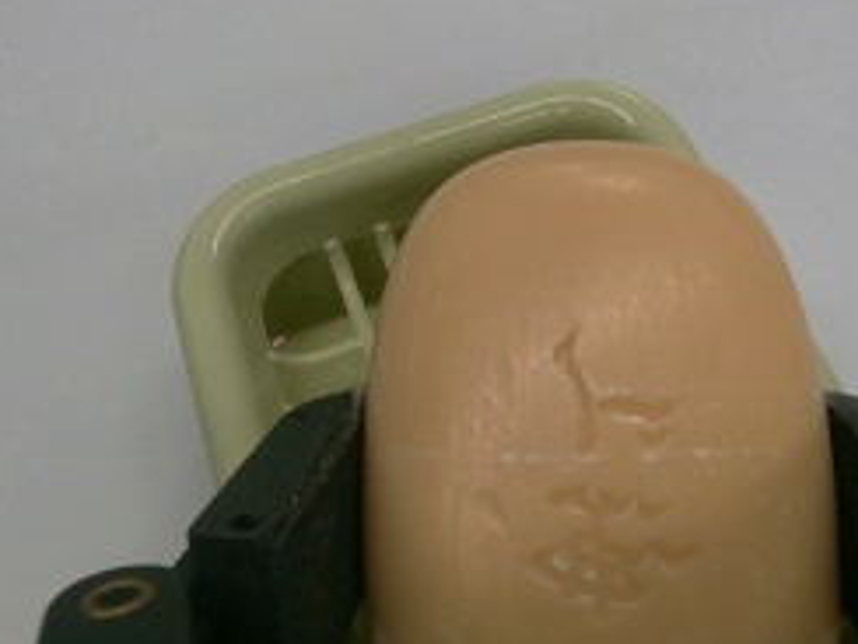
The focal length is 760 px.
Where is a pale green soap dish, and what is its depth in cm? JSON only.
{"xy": [292, 239], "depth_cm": 12.2}
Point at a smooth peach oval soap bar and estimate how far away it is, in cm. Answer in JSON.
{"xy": [600, 519], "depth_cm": 7.4}
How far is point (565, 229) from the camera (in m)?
0.08
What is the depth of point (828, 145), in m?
0.16
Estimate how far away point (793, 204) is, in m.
0.15
